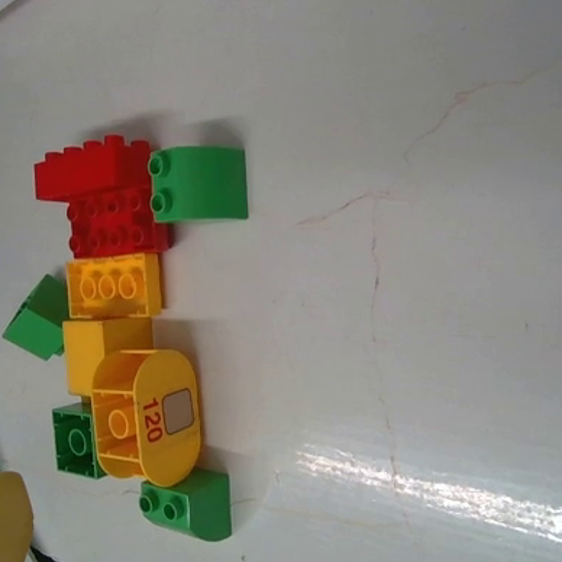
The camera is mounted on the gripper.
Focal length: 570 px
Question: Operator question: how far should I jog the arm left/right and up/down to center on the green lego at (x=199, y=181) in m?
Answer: left 0.048 m, up 0.007 m

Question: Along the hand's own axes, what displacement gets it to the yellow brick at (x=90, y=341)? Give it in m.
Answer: left 0.108 m, down 0.072 m, forward 0.170 m

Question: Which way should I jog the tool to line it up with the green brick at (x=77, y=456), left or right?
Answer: left

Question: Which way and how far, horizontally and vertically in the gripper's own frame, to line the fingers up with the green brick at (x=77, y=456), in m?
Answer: left 0.116 m, down 0.125 m

